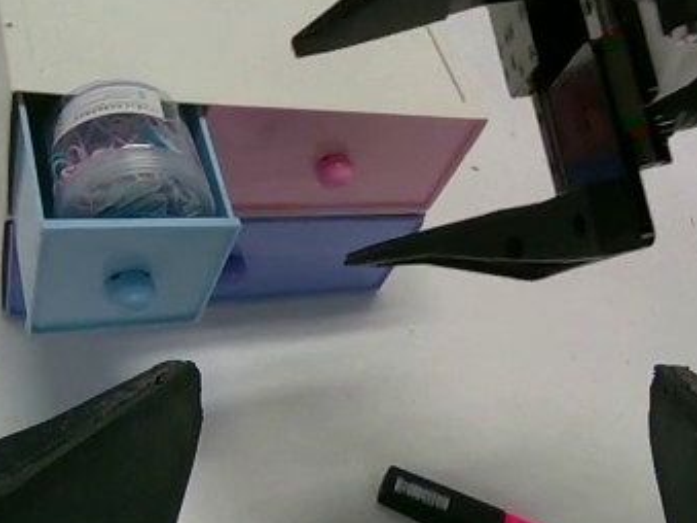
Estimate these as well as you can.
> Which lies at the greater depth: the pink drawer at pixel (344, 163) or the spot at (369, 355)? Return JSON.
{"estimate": "spot at (369, 355)"}
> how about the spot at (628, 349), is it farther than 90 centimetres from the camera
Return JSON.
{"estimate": false}
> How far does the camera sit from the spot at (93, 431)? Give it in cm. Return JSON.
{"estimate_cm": 11.1}
